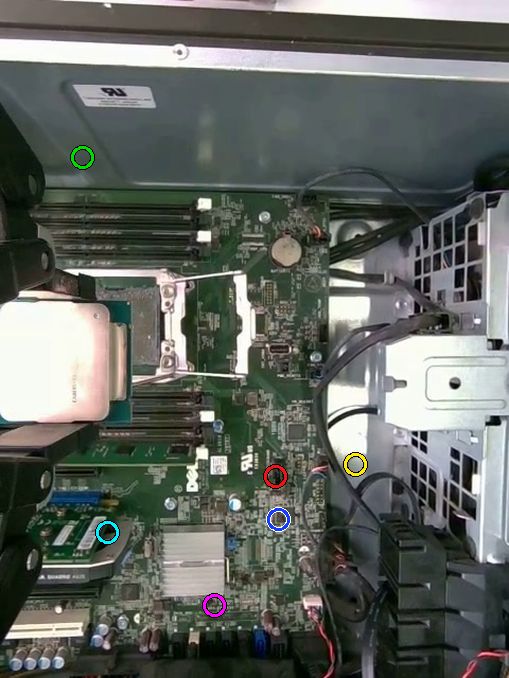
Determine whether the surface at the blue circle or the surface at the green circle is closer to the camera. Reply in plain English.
When the surface at the blue circle and the surface at the green circle are compared by distance to the camera, the closer is the surface at the green circle.
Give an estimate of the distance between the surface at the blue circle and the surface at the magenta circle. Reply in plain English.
The actual distance between the surface at the blue circle and the surface at the magenta circle is close to 2.9 inches.
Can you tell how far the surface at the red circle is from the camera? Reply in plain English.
Seen from the camera, the surface at the red circle lies at a depth of 11.2 inches.
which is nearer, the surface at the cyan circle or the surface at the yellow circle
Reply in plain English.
Depth-wise, of the surface at the cyan circle and the surface at the yellow circle, the nearer is the surface at the cyan circle.
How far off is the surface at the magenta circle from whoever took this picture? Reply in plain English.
The surface at the magenta circle is at a depth of 11.4 inches.
